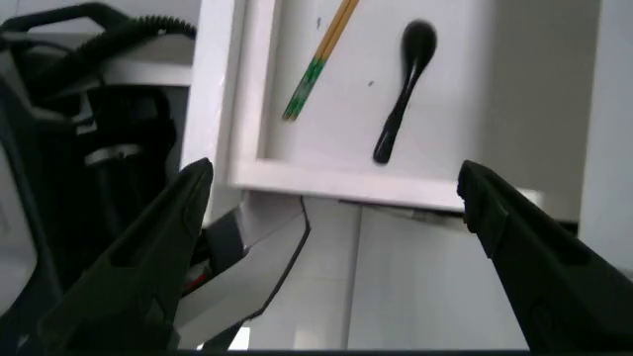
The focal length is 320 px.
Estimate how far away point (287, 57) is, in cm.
35.0
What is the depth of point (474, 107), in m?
0.35
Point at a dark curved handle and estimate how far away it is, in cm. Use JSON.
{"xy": [113, 19], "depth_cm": 46.9}
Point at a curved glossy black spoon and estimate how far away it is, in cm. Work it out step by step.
Pixel: (418, 38)
Endpoints: (389, 160), (424, 22)
Apparent span = √((424 - 389)² + (160 - 22)²) = 142 px
Actual span ≈ 15.4 cm
Depth = focal length × actual span / apparent span = 320 × 15.4 / 142 = 34.7 cm
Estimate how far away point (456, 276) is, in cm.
29.3
